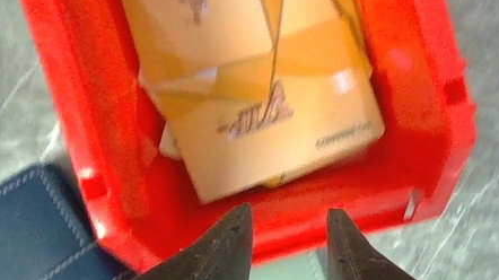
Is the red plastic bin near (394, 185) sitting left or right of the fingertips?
Right!
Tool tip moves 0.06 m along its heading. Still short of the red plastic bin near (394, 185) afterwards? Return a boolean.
False
